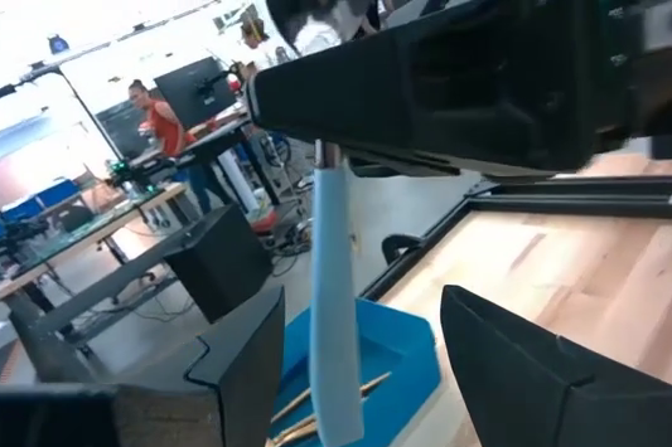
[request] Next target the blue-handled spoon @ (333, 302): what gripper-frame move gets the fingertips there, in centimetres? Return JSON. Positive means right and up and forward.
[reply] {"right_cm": -0.9, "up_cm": -0.2, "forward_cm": 0.2}
